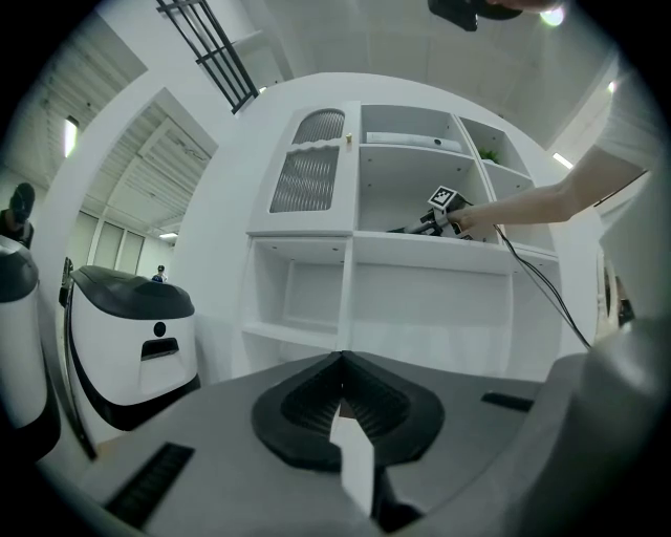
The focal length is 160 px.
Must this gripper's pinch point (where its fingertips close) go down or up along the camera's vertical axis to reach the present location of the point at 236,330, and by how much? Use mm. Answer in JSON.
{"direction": "down", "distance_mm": 105}

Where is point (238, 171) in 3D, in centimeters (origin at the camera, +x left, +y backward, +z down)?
(65.4, -82.8, -64.2)

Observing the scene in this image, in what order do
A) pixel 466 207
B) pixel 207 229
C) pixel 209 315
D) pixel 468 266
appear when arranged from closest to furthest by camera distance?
1. pixel 466 207
2. pixel 468 266
3. pixel 209 315
4. pixel 207 229

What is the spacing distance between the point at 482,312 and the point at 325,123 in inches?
36.33

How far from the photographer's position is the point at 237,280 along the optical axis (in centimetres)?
64.2

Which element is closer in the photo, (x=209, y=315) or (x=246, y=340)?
(x=246, y=340)

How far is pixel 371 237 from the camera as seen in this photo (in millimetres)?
354

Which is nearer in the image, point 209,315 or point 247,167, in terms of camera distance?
point 209,315

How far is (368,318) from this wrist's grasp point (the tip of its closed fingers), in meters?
0.45

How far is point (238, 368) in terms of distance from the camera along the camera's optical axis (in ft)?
1.10

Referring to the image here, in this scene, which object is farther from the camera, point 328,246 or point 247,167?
point 247,167

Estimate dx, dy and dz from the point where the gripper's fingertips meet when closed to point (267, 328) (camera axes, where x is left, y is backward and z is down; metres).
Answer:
(0.188, -0.255, 0.095)

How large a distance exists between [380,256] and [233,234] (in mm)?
717

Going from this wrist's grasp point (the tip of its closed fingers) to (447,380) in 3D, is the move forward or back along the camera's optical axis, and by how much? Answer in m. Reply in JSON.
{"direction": "back", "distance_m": 0.053}

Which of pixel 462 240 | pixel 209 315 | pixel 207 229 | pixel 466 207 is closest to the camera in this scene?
pixel 462 240

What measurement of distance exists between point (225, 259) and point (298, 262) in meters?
0.41

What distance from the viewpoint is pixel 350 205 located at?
362mm

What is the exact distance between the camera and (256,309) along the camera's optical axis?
41.3cm

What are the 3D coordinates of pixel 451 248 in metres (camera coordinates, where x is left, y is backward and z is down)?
(-0.276, -0.341, -0.054)

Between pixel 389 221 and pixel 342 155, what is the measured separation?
0.31 m

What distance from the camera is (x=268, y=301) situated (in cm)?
47.5

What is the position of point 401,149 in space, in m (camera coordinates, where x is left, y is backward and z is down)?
(-0.191, -0.402, -0.375)

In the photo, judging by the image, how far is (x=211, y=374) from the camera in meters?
0.57

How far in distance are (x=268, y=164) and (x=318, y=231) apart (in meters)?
0.33

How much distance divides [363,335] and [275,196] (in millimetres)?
527

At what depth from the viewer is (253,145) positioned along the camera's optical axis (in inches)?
34.46

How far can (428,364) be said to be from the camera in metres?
0.47
